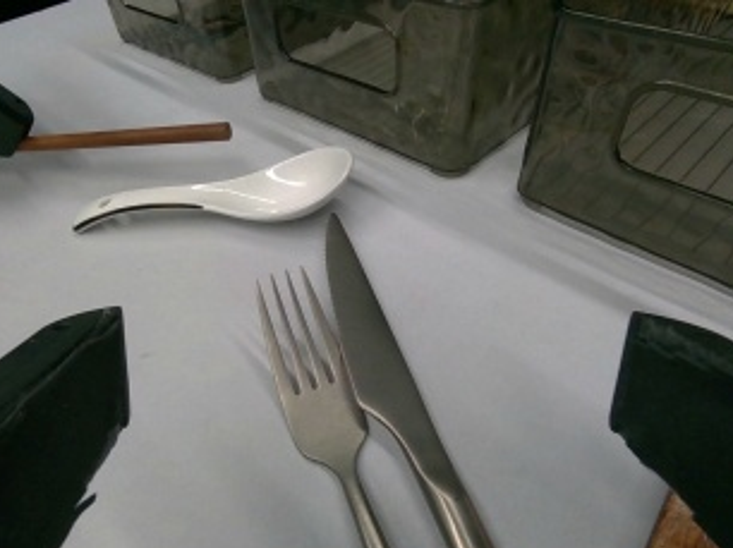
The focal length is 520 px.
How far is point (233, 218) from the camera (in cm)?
23.7
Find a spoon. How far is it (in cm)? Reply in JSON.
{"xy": [279, 195], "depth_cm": 22.5}
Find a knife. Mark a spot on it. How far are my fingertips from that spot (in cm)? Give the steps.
Where the fingertips would meet: pixel (356, 318), depth ≈ 11.2 cm
Knife: pixel (389, 393), depth ≈ 16.2 cm
Forward = object depth − fingertip depth = 16.2 − 11.2 = 5.0 cm
Right of the fingertips ≈ 1.4 cm
Down from the fingertips ≈ 2.6 cm
Straight-line distance = √(forward² + right² + down²) = √(5.0² + 1.4² + 2.6²) = 5.8 cm
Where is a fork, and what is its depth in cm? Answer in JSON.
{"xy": [324, 415], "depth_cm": 16.1}
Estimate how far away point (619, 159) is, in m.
0.18
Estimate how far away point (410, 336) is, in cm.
18.1
